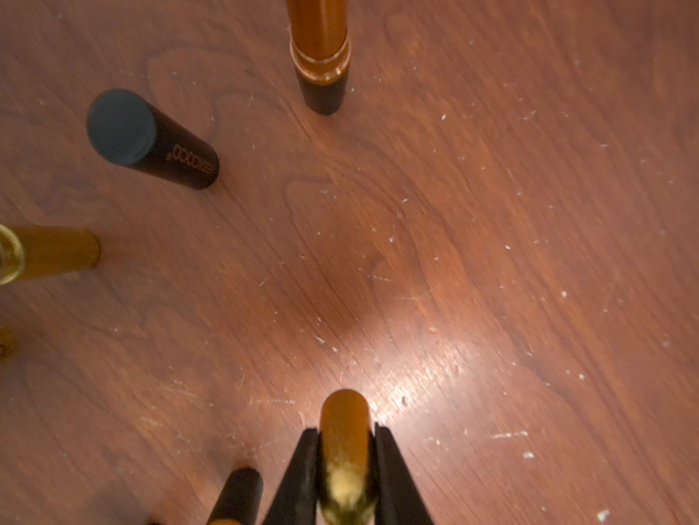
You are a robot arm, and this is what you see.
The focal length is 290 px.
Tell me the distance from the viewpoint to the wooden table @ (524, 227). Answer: 14.2 cm
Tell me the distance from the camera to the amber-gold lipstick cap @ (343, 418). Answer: 8.2 cm
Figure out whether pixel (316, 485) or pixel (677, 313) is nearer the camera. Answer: Pixel (316, 485)
